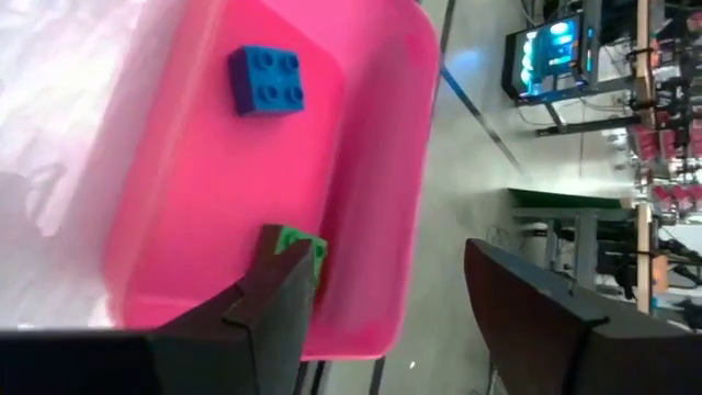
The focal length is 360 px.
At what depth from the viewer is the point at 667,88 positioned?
2.526m

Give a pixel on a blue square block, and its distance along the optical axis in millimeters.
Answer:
(265, 80), 184 millimeters

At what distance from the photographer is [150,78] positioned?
0.529 feet

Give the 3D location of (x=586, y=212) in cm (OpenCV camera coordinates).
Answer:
(169.2, 10.6, 251.4)

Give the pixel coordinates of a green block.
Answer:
[287,237]

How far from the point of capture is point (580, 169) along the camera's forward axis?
3985 millimetres

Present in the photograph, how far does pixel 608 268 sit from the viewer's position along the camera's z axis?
2.455 metres

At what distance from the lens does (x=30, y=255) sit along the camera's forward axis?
0.131 meters

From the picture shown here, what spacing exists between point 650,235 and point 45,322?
2.638 metres

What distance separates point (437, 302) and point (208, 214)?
1.912 m

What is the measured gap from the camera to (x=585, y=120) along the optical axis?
323.7 centimetres

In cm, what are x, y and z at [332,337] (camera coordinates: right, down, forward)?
(-0.7, 6.8, 17.4)

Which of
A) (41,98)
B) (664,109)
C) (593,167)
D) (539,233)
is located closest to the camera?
(41,98)

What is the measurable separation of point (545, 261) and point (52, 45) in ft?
10.622

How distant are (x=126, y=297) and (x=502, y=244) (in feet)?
9.083

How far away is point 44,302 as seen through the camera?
0.133 metres

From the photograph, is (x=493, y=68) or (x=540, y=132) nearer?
(x=493, y=68)

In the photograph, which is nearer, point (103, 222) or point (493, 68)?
point (103, 222)

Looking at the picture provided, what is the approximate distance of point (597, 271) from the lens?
246.5cm
